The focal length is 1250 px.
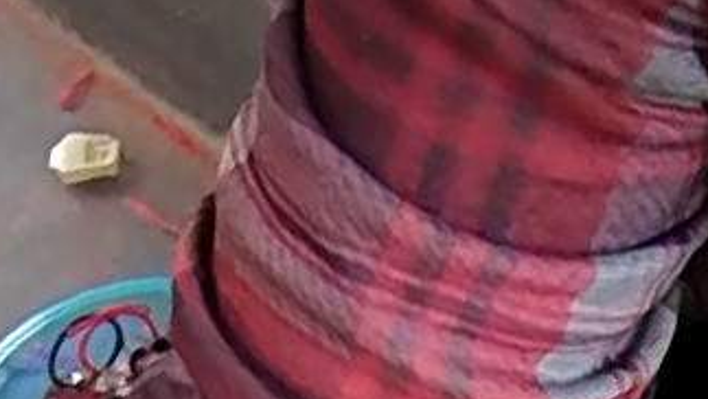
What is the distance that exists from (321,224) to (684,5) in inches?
2.91

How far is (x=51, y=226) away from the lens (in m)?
0.894

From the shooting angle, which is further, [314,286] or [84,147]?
[84,147]

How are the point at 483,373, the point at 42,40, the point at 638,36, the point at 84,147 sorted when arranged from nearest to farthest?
the point at 638,36 → the point at 483,373 → the point at 84,147 → the point at 42,40

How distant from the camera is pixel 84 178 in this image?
925mm

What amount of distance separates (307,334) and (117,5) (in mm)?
680

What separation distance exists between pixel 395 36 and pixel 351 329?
0.055 metres

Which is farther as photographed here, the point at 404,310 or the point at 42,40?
the point at 42,40

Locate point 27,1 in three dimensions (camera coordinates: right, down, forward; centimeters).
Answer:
(-28.3, -17.2, 105.9)

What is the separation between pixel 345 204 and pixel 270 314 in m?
0.034

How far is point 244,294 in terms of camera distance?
0.253 metres

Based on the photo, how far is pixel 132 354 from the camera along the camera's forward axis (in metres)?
0.734

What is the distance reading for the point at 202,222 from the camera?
0.281m

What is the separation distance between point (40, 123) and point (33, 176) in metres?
0.068

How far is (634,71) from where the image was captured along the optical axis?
216 mm

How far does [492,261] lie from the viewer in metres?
0.226

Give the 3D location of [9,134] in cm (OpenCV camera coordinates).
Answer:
(-27.5, -5.1, 98.0)

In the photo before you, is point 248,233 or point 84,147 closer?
point 248,233

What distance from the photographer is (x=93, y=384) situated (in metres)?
0.745

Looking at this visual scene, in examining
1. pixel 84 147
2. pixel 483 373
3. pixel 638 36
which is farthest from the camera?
pixel 84 147

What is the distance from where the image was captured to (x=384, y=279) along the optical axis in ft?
0.757

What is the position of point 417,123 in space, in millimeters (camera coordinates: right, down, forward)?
(11, -14, 224)

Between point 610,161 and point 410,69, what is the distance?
0.129ft
